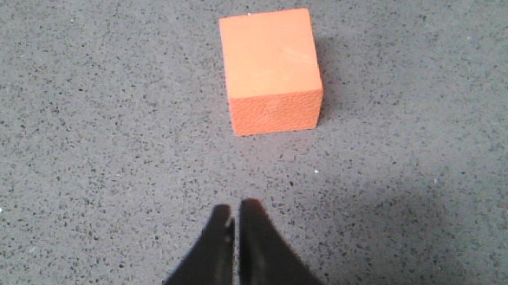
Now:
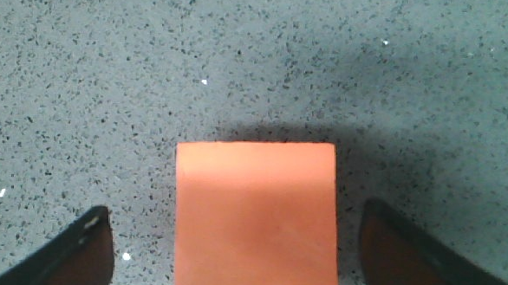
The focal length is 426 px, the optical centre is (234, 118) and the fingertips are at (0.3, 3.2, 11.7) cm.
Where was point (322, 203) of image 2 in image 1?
[304, 35]
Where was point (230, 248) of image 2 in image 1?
[256, 62]
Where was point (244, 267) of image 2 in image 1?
[265, 70]
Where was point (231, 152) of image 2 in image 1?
[251, 18]
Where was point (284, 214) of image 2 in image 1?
[284, 43]
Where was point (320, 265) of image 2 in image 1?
[307, 64]
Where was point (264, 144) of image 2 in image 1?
[269, 12]
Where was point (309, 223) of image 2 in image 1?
[298, 45]
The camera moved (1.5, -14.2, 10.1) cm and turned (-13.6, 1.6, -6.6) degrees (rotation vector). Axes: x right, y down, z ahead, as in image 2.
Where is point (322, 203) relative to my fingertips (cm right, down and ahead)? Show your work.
In image 1: (304, 35)
Lens distortion: small
Corrected for the turn = (304, 35) rotated by (13.6, -1.6, 6.6) degrees = (313, -67)
Shift in y = -67 - 203 = -270 px
Pixels from centre = -67 - 118 = -185 px
Depth = (focal length · move down - pixels from centre · move ahead) / shift = (426 · (-14.2) - (-185) · 10.1) / (-270) = (-6049.2 - (-1868.5)) / (-270) = -4180.7 / (-270) = 15.5 cm
Right of the camera = (x - centre x) · depth / focal length = (322 - 234) · 15.5 / 426 = 3.2 cm
Down from the camera = (y - centre y) · depth / focal length = (203 - 118) · 15.5 / 426 = 3.1 cm
From the fingertips = (right, down, depth) - fingertips = (3.2, 3.1, 15.5) - (0.3, 3.2, 11.7) = (2.9, -0.1, 3.8) cm
Between the fingers? no
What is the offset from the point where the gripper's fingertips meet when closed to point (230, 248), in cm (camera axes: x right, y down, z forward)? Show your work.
In image 1: (256, 62)
Lens distortion: small
Corrected for the turn = (256, 62) rotated by (13.6, -1.6, 6.6) degrees = (258, -43)
Shift in y = -43 - 248 = -291 px
Pixels from centre = -43 - 118 = -161 px
Depth = (focal length · move down - pixels from centre · move ahead) / shift = (426 · (-14.2) - (-161) · 10.1) / (-291) = (-6049.2 - (-1626.1)) / (-291) = -4423.1 / (-291) = 15.2 cm
Right of the camera = (x - centre x) · depth / focal length = (230 - 234) · 15.2 / 426 = -0.1 cm
Down from the camera = (y - centre y) · depth / focal length = (248 - 118) · 15.2 / 426 = 4.6 cm
From the fingertips = (right, down, depth) - fingertips = (-0.1, 4.6, 15.2) - (0.3, 3.2, 11.7) = (-0.4, 1.4, 3.5) cm
Between the fingers? no
